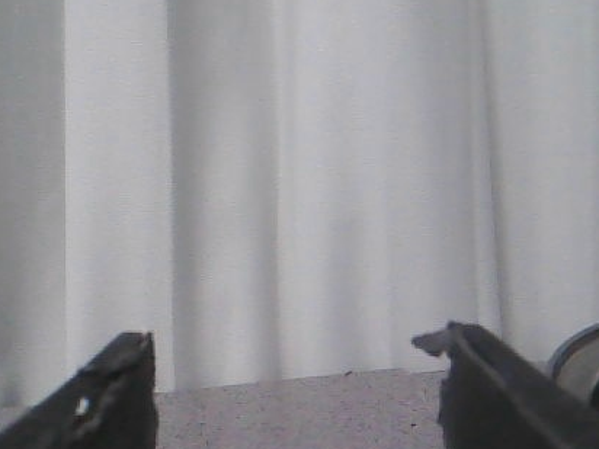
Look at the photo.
Find the real distance, not the image one, between the surface at (420, 114) and the surface at (401, 295). Report lengths in centimetres. Round it. Format: JSON
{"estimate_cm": 16}
How far is the surface at (285, 50) from where the picture was taken in centimetres? Round it. Format: JSON
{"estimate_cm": 60}
I'm wondering how far the surface at (144, 250) is from the surface at (285, 50). Report lengths in centimetres. Round it. Format: JSON
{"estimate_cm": 21}
What's the as-the-crow-flies distance from the surface at (19, 247) to the surface at (591, 188) in centimetres? Round it. Format: JSON
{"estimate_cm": 49}
I'd like the distance from the camera to the surface at (591, 188). Report lengths in centimetres. Round it. Format: JSON
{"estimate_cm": 63}
Checking: how far is the surface at (144, 250) from my camera right now in centimetres? Round it. Format: JSON
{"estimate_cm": 61}
